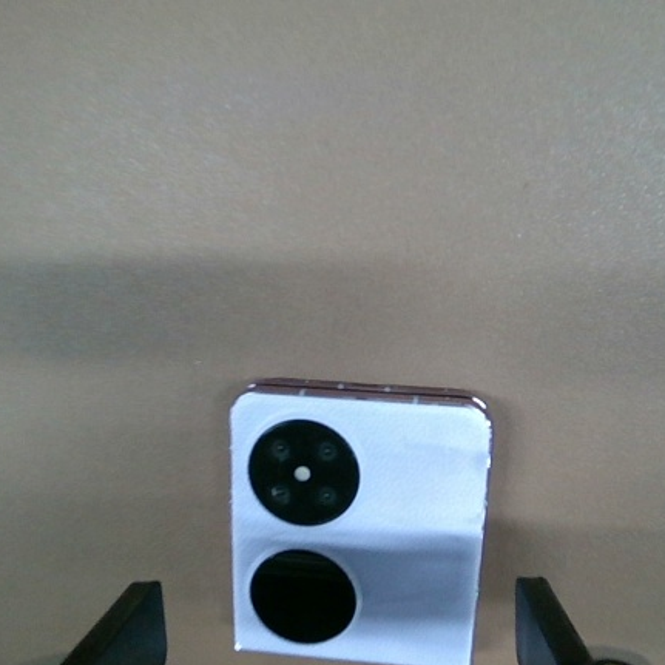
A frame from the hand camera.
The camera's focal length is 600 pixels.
So how far away from us is the phone @ <355, 534> in this picture? Tell me briefly.
The phone @ <355, 534> has a depth from the camera of 17 cm.
